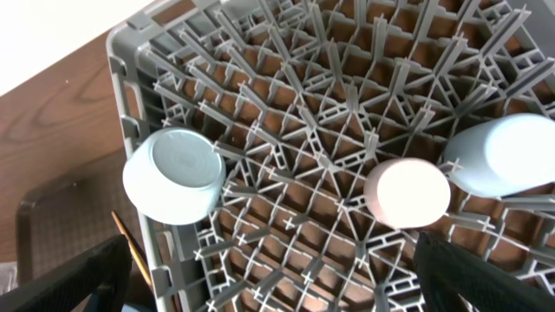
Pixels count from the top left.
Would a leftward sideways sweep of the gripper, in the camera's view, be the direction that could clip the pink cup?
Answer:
no
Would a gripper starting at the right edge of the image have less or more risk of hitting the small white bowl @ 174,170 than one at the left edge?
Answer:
less
